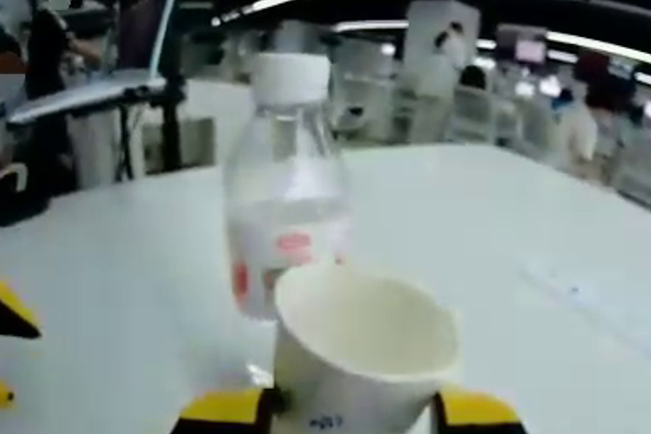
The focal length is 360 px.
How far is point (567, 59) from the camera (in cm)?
242.6
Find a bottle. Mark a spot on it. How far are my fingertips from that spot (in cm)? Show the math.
Where the fingertips would meet: pixel (374, 379), depth ≈ 12.8 cm
Bottle: pixel (281, 204), depth ≈ 13.6 cm
Forward = object depth − fingertip depth = 13.6 − 12.8 = 0.8 cm
Right of the fingertips ≈ -3.6 cm
Down from the fingertips ≈ -6.7 cm
Total distance = √(forward² + right² + down²) = √(0.8² + (-3.6)² + (-6.7)²) = 7.6 cm
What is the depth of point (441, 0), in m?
3.83
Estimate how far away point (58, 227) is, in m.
0.33
